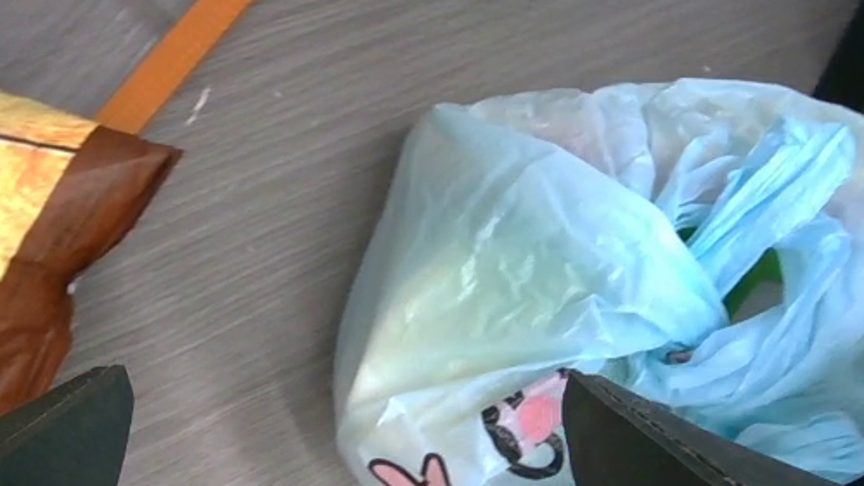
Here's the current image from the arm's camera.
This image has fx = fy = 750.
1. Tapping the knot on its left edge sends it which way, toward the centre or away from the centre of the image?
away from the centre
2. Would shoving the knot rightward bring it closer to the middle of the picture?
no
